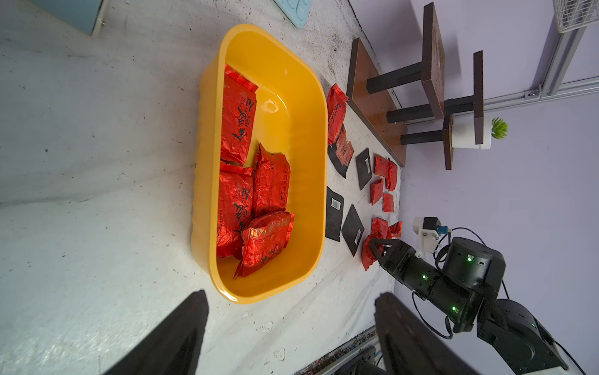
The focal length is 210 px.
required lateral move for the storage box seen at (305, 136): right
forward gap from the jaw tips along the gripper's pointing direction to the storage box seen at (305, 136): 24 cm
